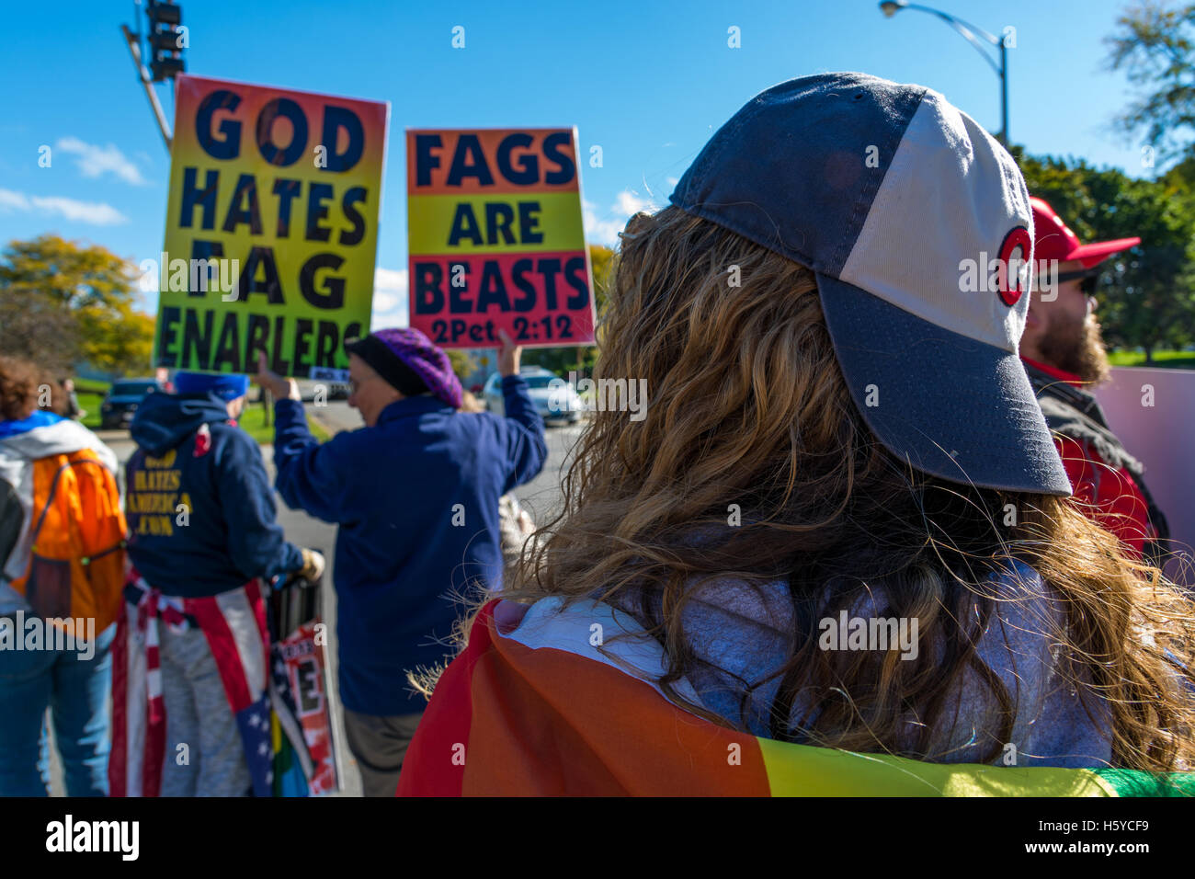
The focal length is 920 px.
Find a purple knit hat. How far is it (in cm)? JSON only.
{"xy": [413, 360], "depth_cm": 216.6}
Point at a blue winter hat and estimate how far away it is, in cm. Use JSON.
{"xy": [211, 384], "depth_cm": 234.4}
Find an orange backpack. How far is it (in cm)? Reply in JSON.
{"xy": [74, 540], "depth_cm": 230.9}
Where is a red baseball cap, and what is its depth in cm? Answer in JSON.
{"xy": [1067, 239], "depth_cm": 211.1}
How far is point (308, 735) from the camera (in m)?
2.273
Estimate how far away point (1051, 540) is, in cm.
95.4
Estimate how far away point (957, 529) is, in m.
0.956
